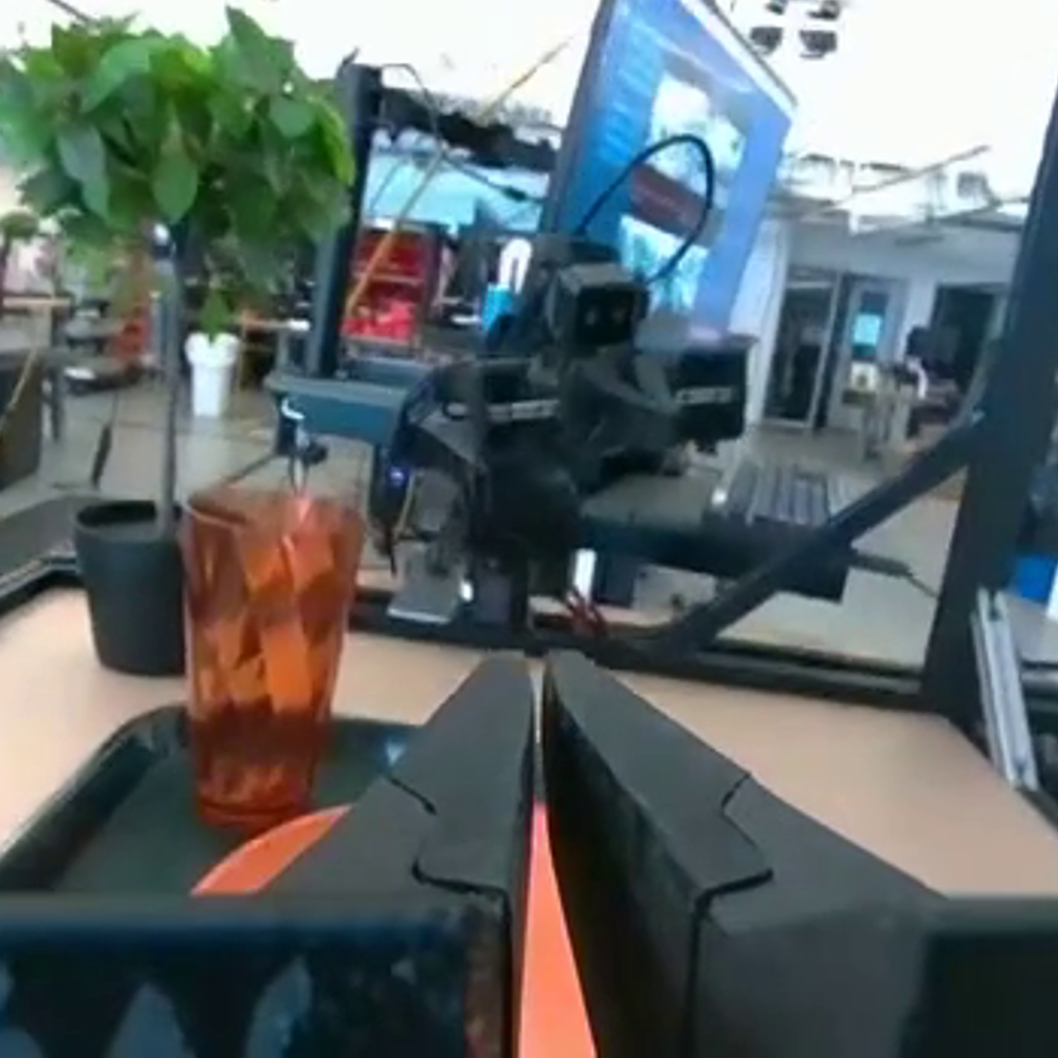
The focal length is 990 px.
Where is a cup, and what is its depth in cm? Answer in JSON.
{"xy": [274, 544], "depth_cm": 46.8}
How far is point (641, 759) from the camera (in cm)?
7.7
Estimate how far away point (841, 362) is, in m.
5.059
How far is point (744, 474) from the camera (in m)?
1.272
